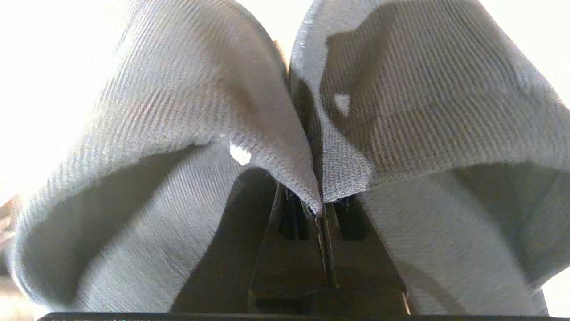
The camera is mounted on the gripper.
**Question:** Distance of the spot at pixel (346,75) from the lens? Tell me briefly.
**Answer:** The camera is 0.112 m from the spot at pixel (346,75).

